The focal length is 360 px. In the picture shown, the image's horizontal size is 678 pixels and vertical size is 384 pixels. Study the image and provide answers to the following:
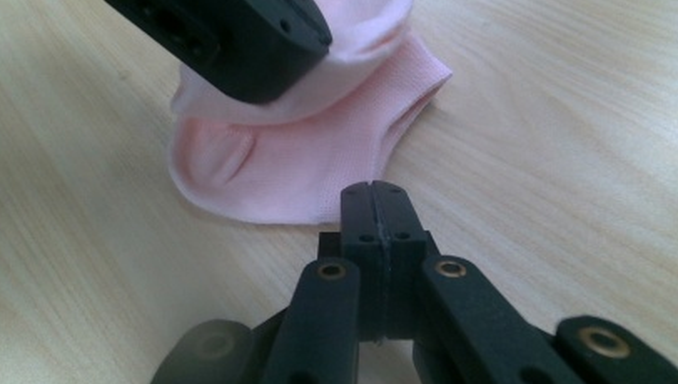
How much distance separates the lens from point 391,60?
0.12 m

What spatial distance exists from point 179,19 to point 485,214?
10.0 cm

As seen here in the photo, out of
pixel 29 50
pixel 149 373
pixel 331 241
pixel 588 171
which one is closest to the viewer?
pixel 331 241

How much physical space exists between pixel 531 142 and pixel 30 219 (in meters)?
0.18

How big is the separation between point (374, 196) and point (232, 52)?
49mm

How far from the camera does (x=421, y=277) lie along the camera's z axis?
6.2 centimetres

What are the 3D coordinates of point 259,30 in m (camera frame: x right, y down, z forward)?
(-0.018, -0.037, 0.084)

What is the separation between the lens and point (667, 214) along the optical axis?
0.11 meters

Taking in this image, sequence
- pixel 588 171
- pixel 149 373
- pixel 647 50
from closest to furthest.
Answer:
pixel 149 373 → pixel 588 171 → pixel 647 50

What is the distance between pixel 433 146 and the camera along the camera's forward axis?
0.13 meters

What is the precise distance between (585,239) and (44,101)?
0.21 meters

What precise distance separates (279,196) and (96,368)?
70 mm

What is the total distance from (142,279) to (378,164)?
0.08 m

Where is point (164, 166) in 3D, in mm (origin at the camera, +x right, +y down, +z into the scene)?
(-64, -10, 133)

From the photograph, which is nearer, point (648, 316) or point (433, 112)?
point (648, 316)

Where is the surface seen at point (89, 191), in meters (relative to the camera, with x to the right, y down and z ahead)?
(-0.090, 0.000, 0.130)

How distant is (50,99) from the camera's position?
6.10 inches

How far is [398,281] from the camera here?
0.07 m

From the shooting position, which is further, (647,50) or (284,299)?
(647,50)

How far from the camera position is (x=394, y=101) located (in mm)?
118

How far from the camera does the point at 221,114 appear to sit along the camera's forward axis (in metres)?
0.11

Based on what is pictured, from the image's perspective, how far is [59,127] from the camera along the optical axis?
14.7 cm

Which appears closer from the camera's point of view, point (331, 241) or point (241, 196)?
point (331, 241)
